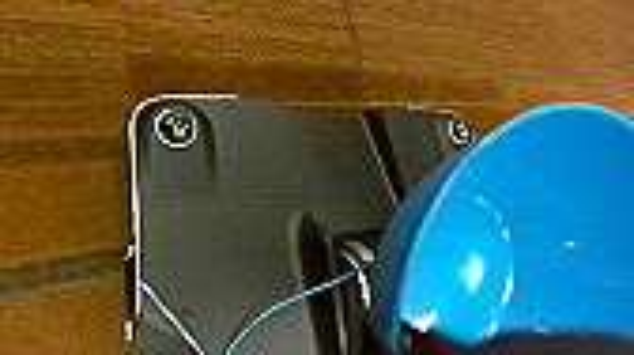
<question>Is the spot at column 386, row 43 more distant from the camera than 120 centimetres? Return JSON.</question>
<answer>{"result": false}</answer>
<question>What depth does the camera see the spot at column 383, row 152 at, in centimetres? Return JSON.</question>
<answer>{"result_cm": 64.1}</answer>
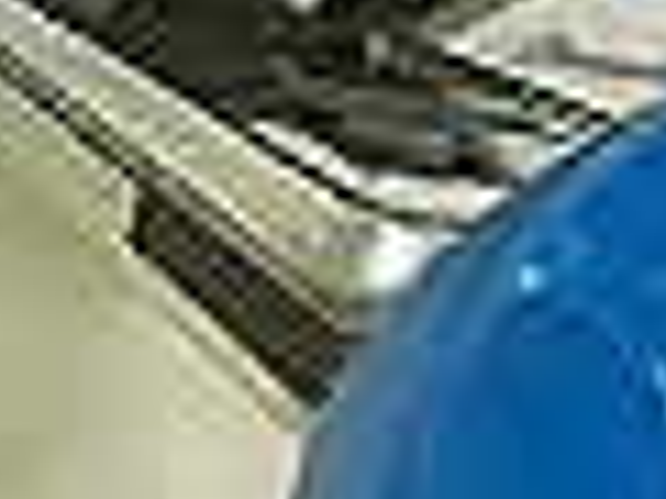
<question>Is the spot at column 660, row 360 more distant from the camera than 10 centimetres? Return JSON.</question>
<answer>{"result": true}</answer>
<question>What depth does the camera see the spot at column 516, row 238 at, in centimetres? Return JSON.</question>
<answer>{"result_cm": 13.6}</answer>
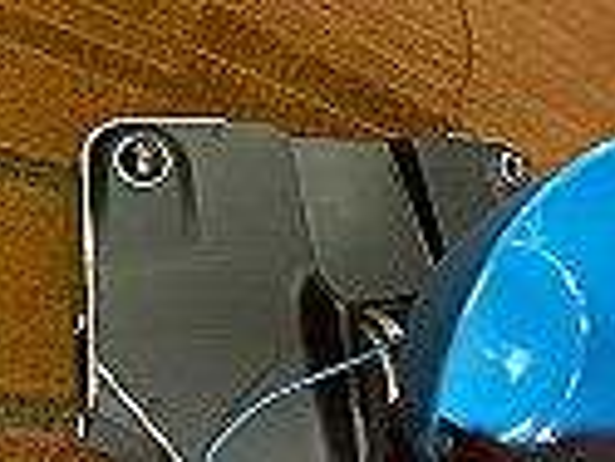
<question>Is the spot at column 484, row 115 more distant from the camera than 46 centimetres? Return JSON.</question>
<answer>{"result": true}</answer>
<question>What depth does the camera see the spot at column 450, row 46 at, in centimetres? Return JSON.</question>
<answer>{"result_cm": 110.8}</answer>
